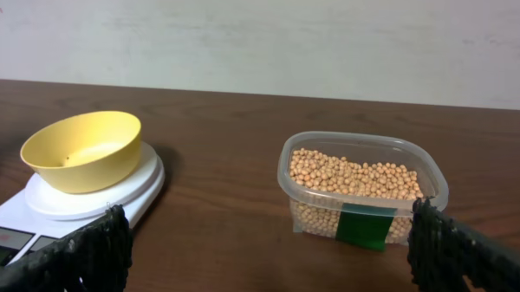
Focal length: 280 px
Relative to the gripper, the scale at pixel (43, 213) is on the left.
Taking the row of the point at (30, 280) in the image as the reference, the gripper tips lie above it.
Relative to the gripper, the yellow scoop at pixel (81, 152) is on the left.
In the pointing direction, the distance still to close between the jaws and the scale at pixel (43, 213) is 15.0 centimetres.
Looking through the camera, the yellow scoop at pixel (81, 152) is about 34.6 centimetres away.
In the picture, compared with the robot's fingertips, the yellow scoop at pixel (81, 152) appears higher.
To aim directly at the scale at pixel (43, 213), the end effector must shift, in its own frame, down.
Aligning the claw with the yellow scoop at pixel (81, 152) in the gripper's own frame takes 22.9 centimetres to the left and 9.3 centimetres down.
